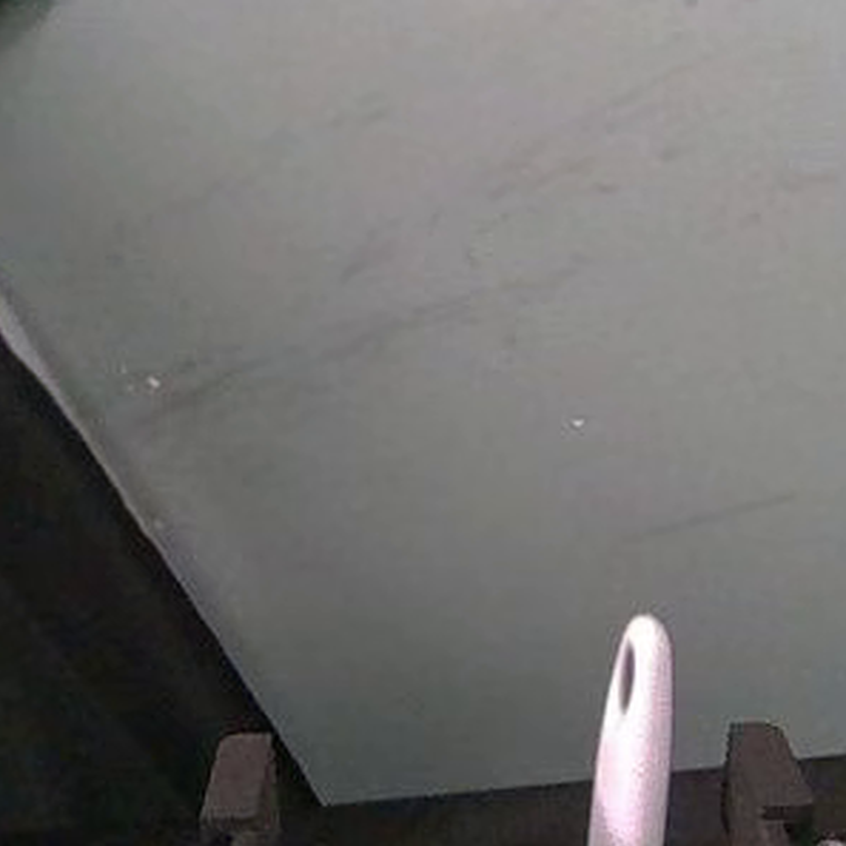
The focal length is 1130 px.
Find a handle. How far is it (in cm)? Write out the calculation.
Position in the image: (636, 713)
Endpoints: (594, 803), (665, 810)
Size in pixels = √((665 - 594)² + (810 - 803)²) = 71 px
True size ≈ 1.1 cm
Distance = focal length × true size / size in pixels = 1130 × 1.1 / 71 = 17.5 cm
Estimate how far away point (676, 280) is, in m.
0.68
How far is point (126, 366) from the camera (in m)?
0.90
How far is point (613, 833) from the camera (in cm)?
18.2
